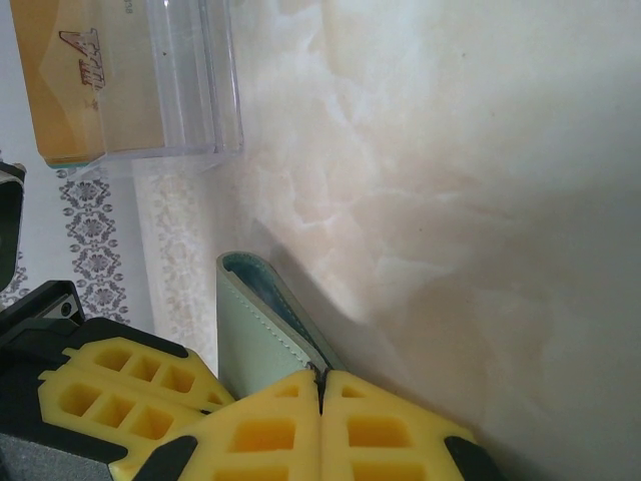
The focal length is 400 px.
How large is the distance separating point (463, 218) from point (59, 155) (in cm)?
17.6

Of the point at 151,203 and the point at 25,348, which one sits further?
the point at 151,203

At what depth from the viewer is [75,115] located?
167 millimetres

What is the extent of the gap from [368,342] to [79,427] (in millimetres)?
86

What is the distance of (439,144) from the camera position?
65 millimetres

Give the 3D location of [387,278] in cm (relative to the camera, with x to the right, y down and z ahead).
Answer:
(1.4, 0.7, 8.3)

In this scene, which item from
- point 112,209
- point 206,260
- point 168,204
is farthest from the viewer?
point 112,209

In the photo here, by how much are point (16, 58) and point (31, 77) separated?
0.55 m

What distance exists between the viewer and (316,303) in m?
0.11

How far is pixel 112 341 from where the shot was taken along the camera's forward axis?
0.463ft

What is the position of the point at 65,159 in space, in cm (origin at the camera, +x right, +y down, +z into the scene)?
(-11.2, -3.7, 17.1)

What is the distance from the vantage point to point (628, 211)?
0.04 m

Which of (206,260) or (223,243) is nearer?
(223,243)

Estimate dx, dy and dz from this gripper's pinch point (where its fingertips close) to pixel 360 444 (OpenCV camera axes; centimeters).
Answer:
(0.7, 0.1, -2.2)

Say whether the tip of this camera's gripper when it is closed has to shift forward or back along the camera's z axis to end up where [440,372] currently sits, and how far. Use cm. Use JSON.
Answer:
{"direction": "back", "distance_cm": 2.0}

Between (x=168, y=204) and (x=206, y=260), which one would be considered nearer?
(x=206, y=260)

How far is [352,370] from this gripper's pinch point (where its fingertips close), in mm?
11

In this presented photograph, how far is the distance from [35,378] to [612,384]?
0.14 meters

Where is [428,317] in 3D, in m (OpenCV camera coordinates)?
(0.020, 0.014, 0.074)

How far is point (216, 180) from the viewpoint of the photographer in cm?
18.7

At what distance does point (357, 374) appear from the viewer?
0.10 meters

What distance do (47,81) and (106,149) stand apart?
0.120 ft

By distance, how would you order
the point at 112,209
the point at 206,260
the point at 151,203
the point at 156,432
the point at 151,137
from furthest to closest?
1. the point at 112,209
2. the point at 151,203
3. the point at 206,260
4. the point at 151,137
5. the point at 156,432

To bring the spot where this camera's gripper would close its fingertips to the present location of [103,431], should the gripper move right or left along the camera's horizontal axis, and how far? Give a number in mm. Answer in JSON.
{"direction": "left", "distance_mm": 63}

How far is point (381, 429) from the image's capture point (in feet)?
0.23

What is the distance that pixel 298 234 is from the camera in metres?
0.12

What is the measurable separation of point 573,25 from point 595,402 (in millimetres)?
46
